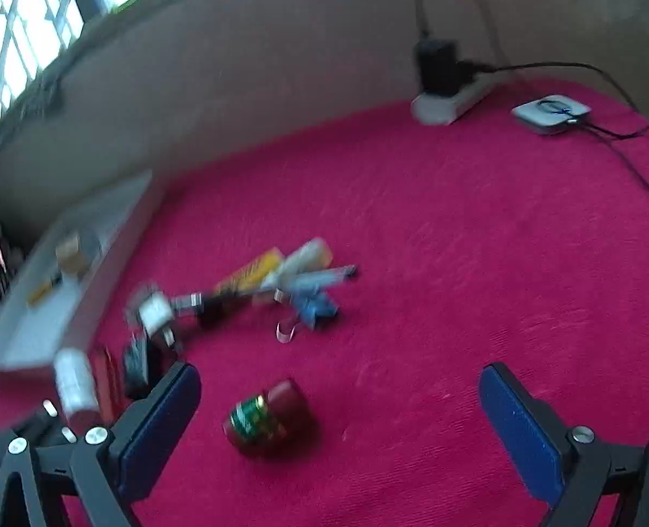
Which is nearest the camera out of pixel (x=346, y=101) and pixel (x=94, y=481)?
Pixel (x=94, y=481)
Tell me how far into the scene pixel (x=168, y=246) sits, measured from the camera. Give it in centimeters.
33.3 cm
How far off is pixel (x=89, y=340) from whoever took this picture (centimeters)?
26.2 cm
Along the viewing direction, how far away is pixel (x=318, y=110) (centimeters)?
42.9 cm
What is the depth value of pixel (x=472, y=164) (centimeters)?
27.6 cm
